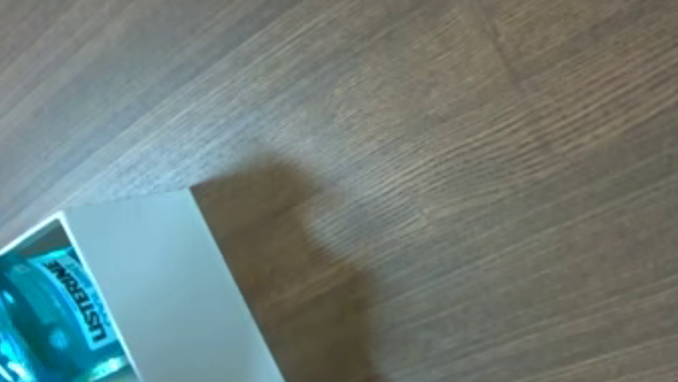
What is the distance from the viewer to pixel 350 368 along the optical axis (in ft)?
1.267

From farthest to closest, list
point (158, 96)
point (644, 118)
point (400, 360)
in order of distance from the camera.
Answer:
point (158, 96) → point (400, 360) → point (644, 118)

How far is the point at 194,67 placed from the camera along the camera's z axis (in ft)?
1.340

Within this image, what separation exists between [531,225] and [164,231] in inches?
8.03

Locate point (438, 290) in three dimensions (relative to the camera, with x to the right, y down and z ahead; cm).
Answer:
(5.5, 5.4, 35.8)

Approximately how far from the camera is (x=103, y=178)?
0.448 meters

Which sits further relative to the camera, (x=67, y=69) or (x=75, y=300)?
(x=67, y=69)

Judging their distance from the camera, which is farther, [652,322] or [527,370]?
[527,370]

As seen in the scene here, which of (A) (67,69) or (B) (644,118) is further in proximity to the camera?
(A) (67,69)

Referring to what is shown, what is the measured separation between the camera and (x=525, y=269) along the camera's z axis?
1.108 ft

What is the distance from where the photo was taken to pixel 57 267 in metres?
0.342

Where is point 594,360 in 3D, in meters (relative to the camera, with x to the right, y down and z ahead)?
(0.130, 0.086, 0.329)

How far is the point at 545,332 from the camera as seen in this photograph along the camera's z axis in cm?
33.7

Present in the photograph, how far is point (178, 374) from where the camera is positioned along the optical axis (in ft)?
1.105

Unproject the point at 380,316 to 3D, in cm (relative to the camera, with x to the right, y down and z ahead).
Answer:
(2.4, 7.1, 37.4)

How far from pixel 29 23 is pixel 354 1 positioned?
246 mm

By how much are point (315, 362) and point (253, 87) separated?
0.169 m

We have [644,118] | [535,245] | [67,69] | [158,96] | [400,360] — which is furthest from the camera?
[67,69]

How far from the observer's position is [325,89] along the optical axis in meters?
0.373

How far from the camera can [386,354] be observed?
37.6 cm

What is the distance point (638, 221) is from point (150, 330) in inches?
9.77

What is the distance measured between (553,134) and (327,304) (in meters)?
0.161

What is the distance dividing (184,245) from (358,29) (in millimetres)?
160
